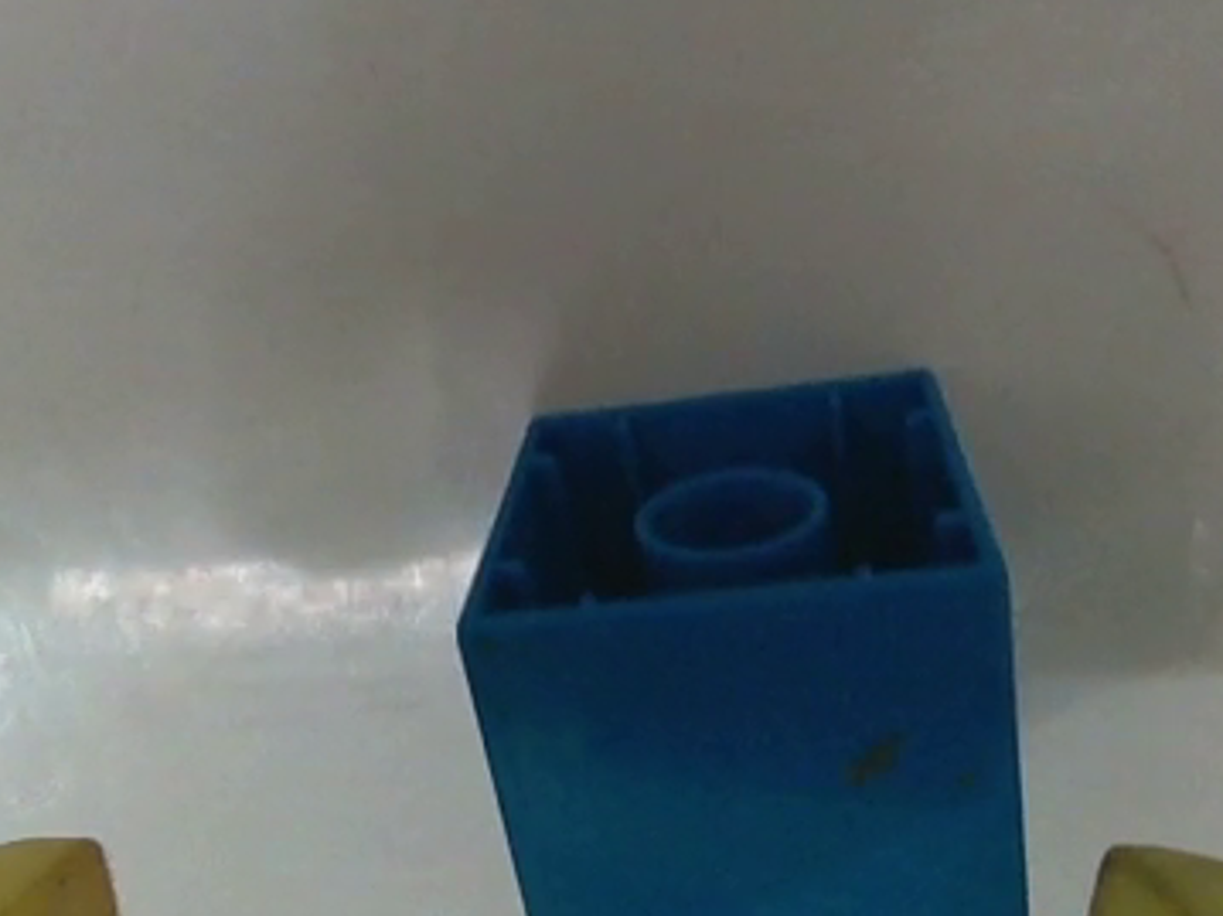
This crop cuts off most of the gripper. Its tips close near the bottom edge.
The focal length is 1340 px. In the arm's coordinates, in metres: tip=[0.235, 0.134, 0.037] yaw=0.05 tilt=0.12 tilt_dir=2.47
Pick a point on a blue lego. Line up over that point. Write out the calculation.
Blue lego: pixel (734, 635)
Spot straight below the gripper: (605, 910)
Error right in the picture ≈ 0.007 m
Error up in the picture ≈ 0.028 m
Picture right, in the arm's axes = (cos(yaw), sin(yaw)) = (cos(0.05), sin(0.05)) = (0.999, 0.050)
Picture up, in the arm's axes = (-sin(yaw), cos(yaw)) = (-0.050, 0.999)
Move = error right × picture right + error up × picture up = 0.007 × (0.999, 0.050) + 0.028 × (-0.050, 0.999) = (0.006, 0.028) m
New position = tip + move = (0.235, 0.134) + (0.006, 0.028) = (0.241, 0.162) m
Length of the move = √(0.006² + 0.028²) = 0.029 m
Lined up before moving (within 0.02 m)? 0.029 ≥ 0.02, so no
